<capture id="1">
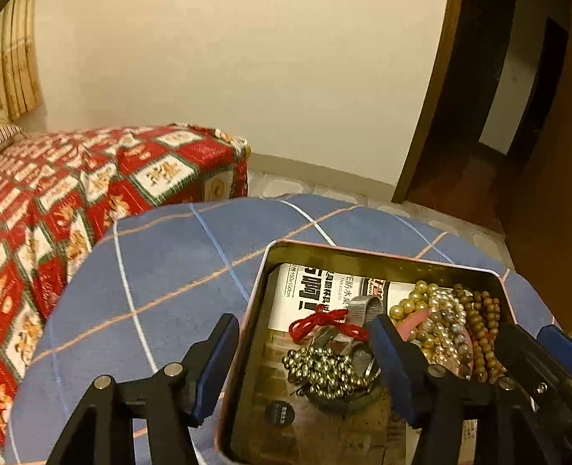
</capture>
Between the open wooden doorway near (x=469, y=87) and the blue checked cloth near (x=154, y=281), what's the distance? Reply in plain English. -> A straight line from the open wooden doorway near (x=469, y=87) to the blue checked cloth near (x=154, y=281) would be 117.7 inches long.
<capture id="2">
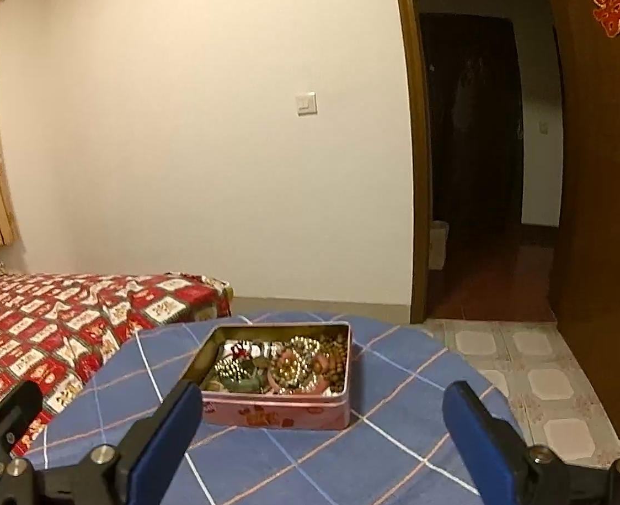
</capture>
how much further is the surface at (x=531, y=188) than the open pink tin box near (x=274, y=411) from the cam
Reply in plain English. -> The extra depth of the surface at (x=531, y=188) over the open pink tin box near (x=274, y=411) is 89.3 inches.
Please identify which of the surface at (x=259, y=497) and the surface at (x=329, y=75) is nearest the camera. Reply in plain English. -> Checking the surface at (x=259, y=497) against the surface at (x=329, y=75), the one with less depth is the surface at (x=259, y=497).
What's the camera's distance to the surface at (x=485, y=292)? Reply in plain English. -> The camera sees the surface at (x=485, y=292) at a depth of 71.2 inches.
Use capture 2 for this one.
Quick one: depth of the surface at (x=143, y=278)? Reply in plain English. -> The surface at (x=143, y=278) has a depth from the camera of 34.2 inches.
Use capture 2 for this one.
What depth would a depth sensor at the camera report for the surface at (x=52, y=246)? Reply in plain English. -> The surface at (x=52, y=246) is at a depth of 78.2 inches.
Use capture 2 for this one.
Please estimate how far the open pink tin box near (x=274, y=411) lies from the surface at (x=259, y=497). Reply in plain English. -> Measured in 3D, the distance from the open pink tin box near (x=274, y=411) to the surface at (x=259, y=497) is 3.8 inches.
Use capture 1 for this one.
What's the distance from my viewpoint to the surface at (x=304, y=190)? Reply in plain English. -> The surface at (x=304, y=190) sits 54.4 inches from the camera.
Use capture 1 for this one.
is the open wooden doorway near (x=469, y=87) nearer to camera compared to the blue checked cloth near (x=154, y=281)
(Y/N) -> N.
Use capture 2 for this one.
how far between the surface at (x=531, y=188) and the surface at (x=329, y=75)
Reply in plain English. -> The direct distance between the surface at (x=531, y=188) and the surface at (x=329, y=75) works out to 91.1 inches.
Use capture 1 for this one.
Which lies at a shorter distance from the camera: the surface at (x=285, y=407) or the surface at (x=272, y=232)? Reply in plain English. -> Between the surface at (x=285, y=407) and the surface at (x=272, y=232), the one that comes first in depth is the surface at (x=285, y=407).
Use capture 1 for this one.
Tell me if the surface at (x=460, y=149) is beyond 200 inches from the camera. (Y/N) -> N.
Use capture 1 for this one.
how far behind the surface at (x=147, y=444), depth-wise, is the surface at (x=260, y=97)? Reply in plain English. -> The extra depth of the surface at (x=260, y=97) over the surface at (x=147, y=444) is 42.1 inches.
